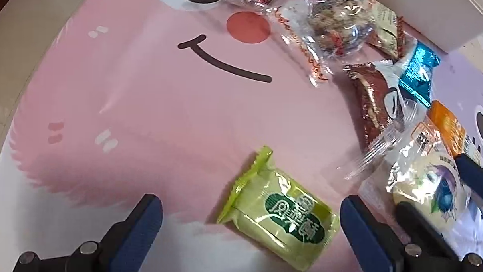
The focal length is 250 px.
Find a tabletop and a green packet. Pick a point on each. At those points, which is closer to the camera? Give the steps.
Tabletop: pixel (130, 100), depth ≈ 14.3 cm
Green packet: pixel (282, 217), depth ≈ 12.0 cm
Comparison: 12.0 < 14.3
Closer to the camera: green packet
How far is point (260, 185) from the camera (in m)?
0.124
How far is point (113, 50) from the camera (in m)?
0.152
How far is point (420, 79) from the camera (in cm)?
17.0
